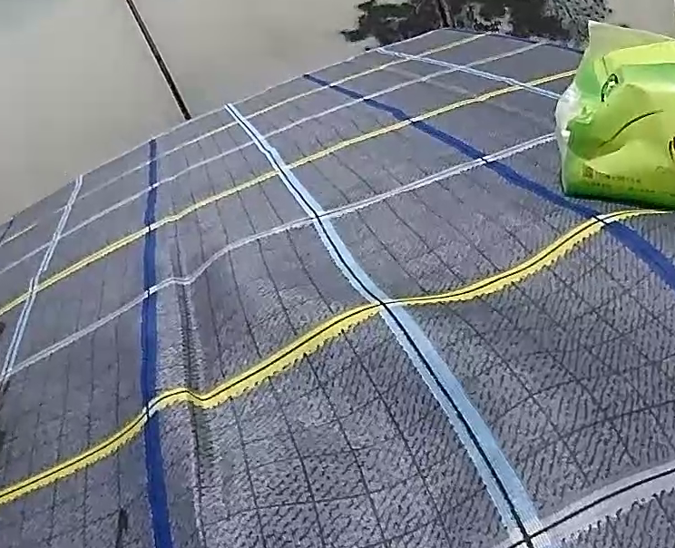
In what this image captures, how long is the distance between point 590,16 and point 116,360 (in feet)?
3.356

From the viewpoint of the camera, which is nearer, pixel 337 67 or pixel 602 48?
pixel 602 48

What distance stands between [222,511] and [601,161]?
0.695ft

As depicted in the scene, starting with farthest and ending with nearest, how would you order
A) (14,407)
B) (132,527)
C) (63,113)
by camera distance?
(63,113)
(14,407)
(132,527)

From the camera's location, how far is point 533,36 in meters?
0.924

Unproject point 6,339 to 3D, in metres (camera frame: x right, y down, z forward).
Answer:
(-0.223, 0.036, 0.331)

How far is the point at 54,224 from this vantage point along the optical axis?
527 mm

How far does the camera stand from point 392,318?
19.7cm

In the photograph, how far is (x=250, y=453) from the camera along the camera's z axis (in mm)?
172

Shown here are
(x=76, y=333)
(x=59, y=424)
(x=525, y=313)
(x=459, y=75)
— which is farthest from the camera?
(x=459, y=75)

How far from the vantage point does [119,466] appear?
186mm

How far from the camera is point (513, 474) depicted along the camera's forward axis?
0.135 metres

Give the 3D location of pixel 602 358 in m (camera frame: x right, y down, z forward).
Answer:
(0.084, 0.023, 0.161)

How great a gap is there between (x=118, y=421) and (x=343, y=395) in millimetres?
97

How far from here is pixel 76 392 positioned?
0.795ft

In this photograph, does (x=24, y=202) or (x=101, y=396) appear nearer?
(x=101, y=396)

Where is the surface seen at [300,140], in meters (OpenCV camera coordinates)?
(-0.027, -0.110, 0.447)

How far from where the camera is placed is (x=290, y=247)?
0.934 ft

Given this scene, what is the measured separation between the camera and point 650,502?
115 millimetres

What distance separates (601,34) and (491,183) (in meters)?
0.102

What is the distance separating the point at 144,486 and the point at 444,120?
12.63 inches

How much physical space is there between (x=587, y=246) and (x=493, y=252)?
0.041 meters

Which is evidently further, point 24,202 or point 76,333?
point 24,202
